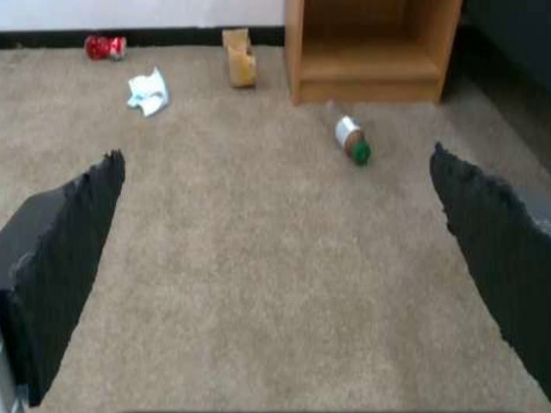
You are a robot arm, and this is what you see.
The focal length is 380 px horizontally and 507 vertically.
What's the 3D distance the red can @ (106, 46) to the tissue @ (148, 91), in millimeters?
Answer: 260 mm.
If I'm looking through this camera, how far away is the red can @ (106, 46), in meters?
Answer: 1.16 m.
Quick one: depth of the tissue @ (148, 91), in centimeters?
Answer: 101 cm.
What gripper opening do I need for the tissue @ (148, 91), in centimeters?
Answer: 11 cm.
